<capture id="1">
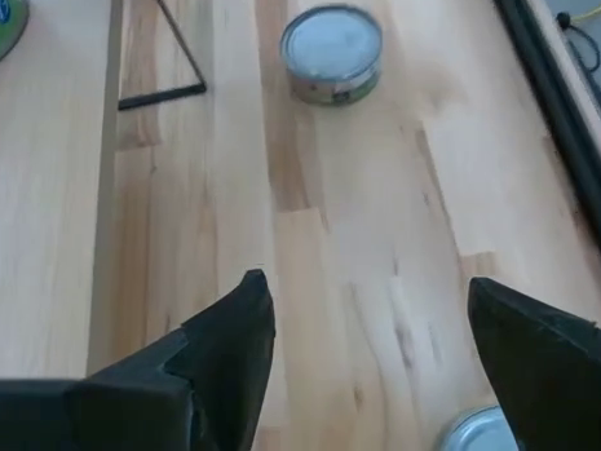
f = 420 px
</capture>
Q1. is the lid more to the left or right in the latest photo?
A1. right

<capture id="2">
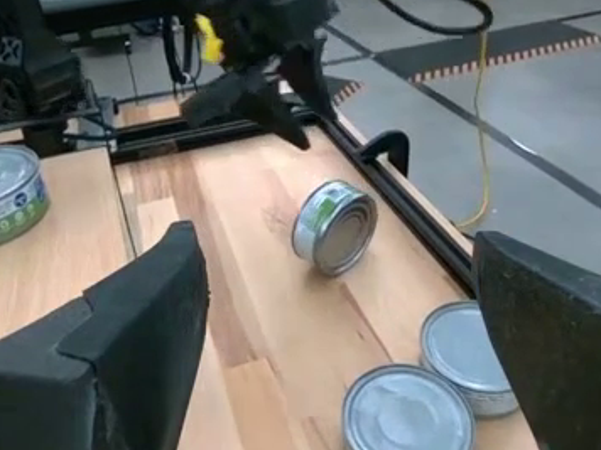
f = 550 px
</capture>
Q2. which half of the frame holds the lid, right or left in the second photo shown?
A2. right

